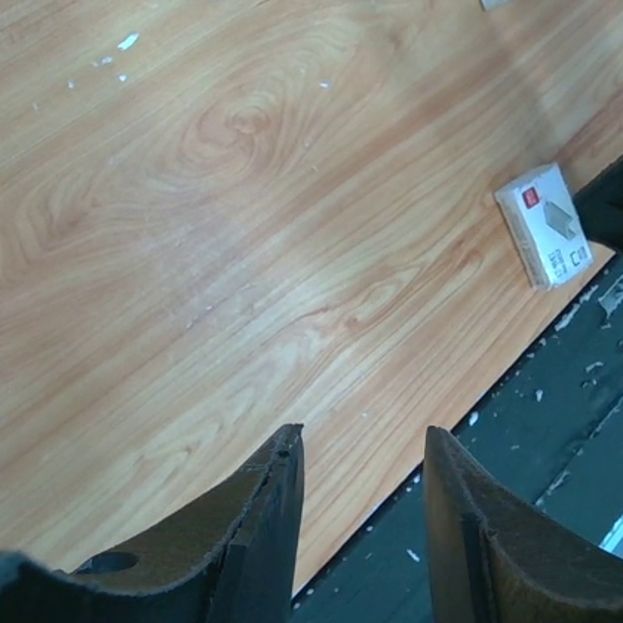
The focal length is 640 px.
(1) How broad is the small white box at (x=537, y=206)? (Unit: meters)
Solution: 0.034 m
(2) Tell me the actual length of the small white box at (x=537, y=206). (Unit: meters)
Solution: 0.058 m
